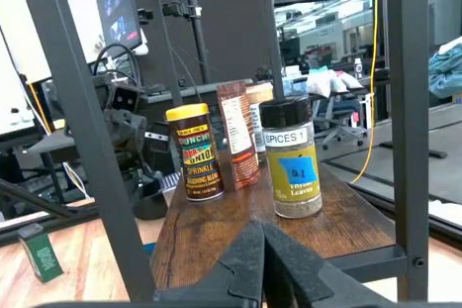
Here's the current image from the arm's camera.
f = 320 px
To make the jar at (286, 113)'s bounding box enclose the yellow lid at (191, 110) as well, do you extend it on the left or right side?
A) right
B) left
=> B
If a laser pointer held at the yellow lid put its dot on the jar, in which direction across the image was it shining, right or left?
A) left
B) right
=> B
